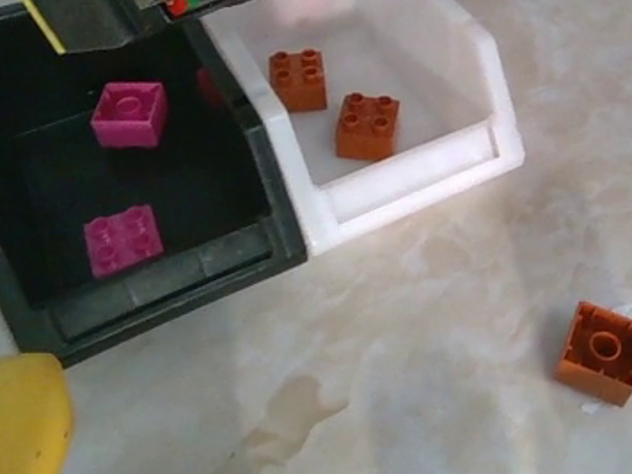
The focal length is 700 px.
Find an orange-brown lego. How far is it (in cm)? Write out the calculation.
Location: (602, 357)
Edge pixels: (589, 393), (618, 314)
Apparent size = √((618 - 589)² + (393 - 314)²) = 84 px
Real size ≈ 3.6 cm
Distance = focal length × real size / apparent size = 700 × 3.6 / 84 = 30.0 cm
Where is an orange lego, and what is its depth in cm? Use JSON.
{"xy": [299, 80], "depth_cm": 40.3}
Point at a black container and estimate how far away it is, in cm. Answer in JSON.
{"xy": [34, 171], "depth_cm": 37.5}
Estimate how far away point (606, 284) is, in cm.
34.3
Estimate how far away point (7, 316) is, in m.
0.267
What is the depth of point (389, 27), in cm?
42.9
